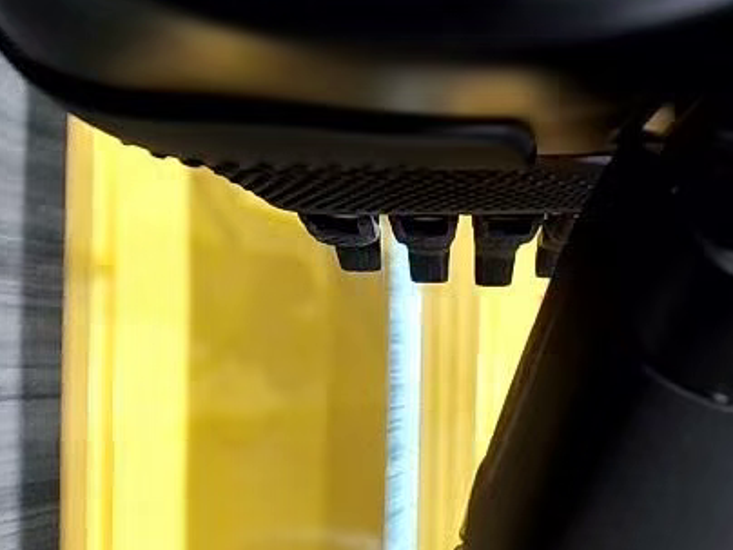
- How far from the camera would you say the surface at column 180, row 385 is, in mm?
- 630 mm
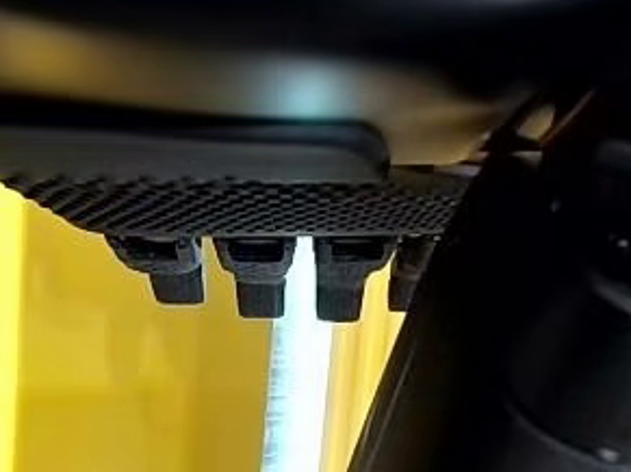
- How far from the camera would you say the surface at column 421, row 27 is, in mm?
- 54 mm
